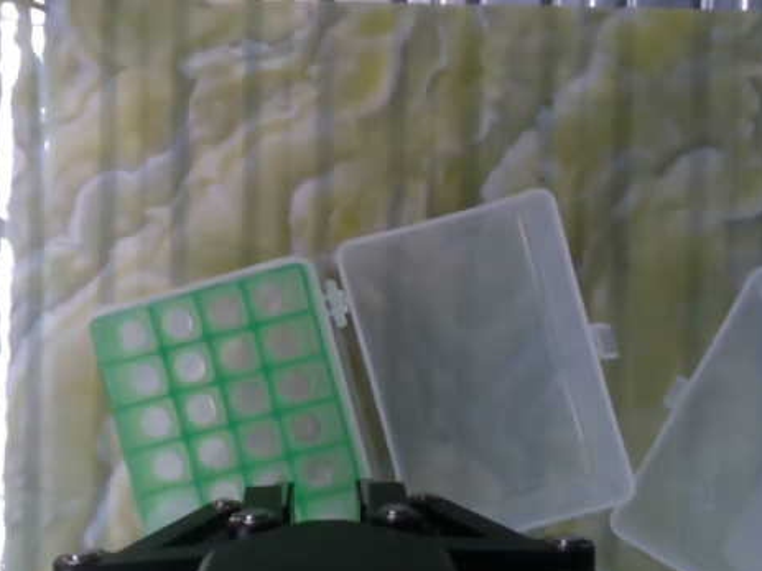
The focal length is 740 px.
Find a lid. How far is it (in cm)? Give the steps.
Pixel: (474, 331)
Endpoints: (445, 218), (531, 527)
Span in the image = √((531 − 445)² + (527 − 218)²) = 321 px
Real span ≈ 17.5 cm
Distance = focal length × real span / span in the image = 740 × 17.5 / 321 = 40.3 cm
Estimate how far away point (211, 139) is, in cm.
41.1
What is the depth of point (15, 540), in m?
0.420
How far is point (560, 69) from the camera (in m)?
0.401
